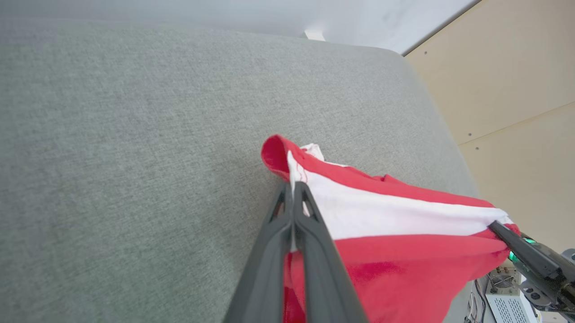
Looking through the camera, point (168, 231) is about 0.130 m away.
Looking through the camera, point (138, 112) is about 0.153 m away.
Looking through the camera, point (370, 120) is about 0.294 m away.
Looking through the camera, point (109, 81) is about 0.151 m away.
